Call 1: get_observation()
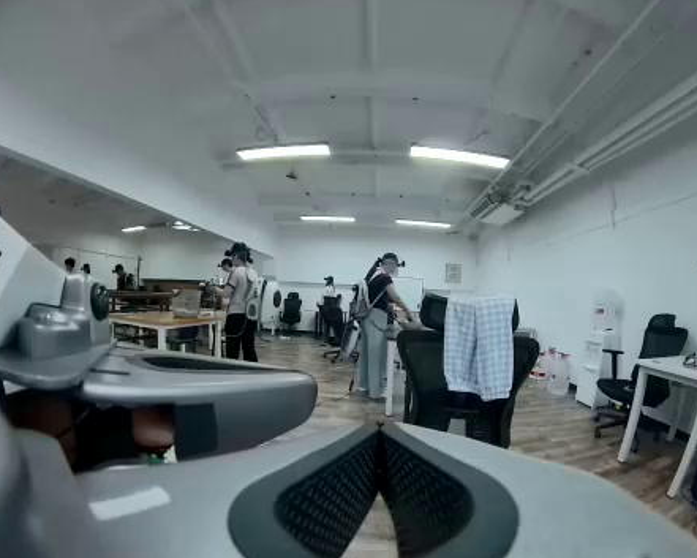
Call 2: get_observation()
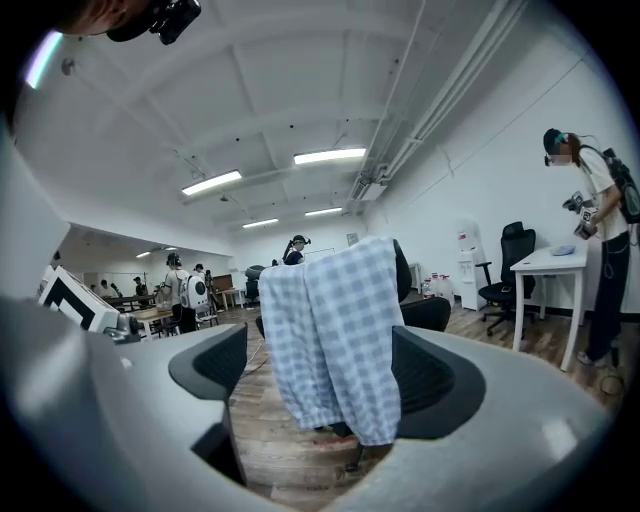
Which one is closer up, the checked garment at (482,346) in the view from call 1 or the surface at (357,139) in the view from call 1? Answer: checked garment at (482,346) in the view from call 1
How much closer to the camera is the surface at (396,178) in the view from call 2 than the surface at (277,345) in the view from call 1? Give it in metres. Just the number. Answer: 1.42
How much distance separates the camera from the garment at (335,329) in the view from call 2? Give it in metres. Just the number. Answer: 0.15
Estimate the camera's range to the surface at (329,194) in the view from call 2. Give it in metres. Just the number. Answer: 4.67
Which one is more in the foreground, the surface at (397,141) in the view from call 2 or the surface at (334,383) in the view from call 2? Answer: surface at (334,383) in the view from call 2
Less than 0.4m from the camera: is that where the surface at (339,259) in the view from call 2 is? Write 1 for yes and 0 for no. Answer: 1
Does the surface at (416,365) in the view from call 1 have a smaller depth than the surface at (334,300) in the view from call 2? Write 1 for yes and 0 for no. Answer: 0
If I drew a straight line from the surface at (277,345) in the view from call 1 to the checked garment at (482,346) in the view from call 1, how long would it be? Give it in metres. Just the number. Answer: 4.64
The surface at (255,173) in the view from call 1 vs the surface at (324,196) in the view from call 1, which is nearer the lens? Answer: surface at (255,173) in the view from call 1
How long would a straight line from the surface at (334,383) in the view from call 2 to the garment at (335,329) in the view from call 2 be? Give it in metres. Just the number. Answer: 0.08
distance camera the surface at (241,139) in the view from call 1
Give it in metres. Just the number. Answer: 3.53
